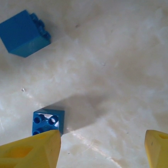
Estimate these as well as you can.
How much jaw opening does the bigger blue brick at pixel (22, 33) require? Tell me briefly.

Something like 49 mm.

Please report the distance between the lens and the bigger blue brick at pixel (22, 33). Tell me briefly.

Looks like 146 mm.

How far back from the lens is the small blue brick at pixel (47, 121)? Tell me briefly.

Roughly 154 mm from the viewpoint.

